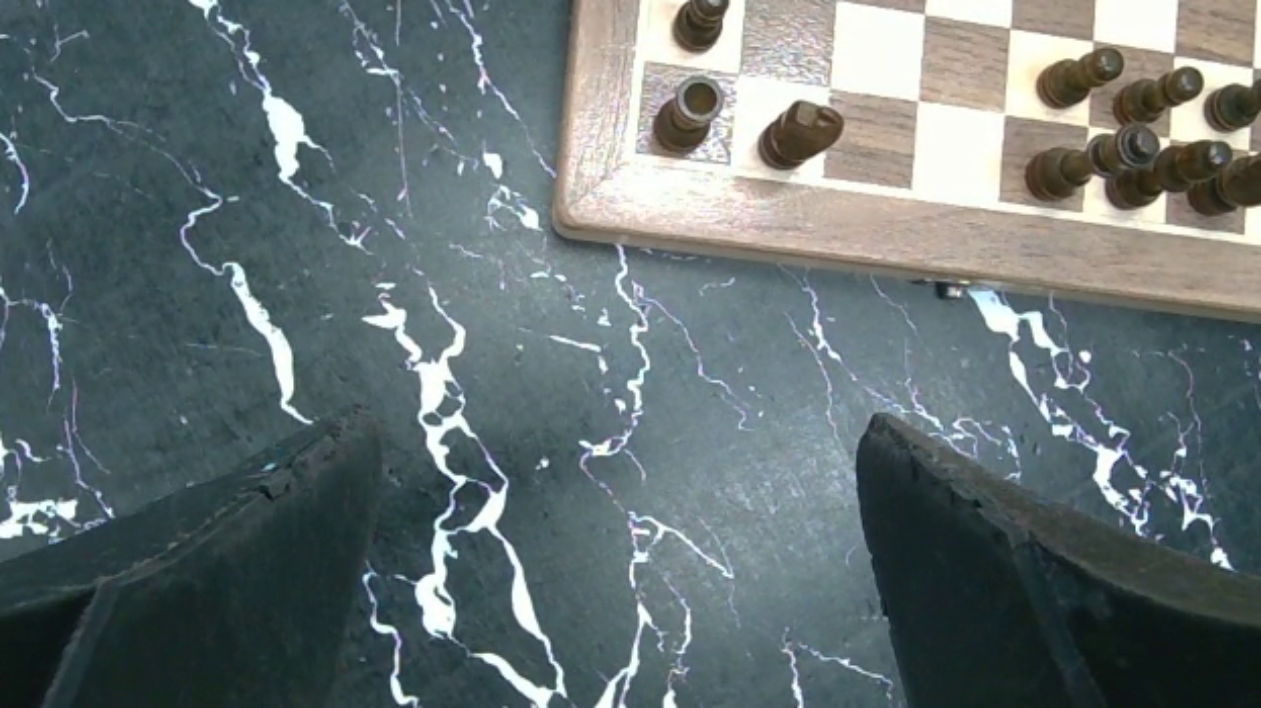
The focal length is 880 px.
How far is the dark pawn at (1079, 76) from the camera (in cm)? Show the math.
True size ≈ 2.7 cm
Endpoints: (1040, 96), (1120, 56)
Size in pixels = √((1120 - 1040)² + (96 - 56)²) = 89 px
Distance from the camera = focal length · true size / size in pixels = 880 · 2.7 / 89 = 26.7 cm
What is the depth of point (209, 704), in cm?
8.9
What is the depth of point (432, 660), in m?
0.283
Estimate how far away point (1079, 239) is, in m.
0.293
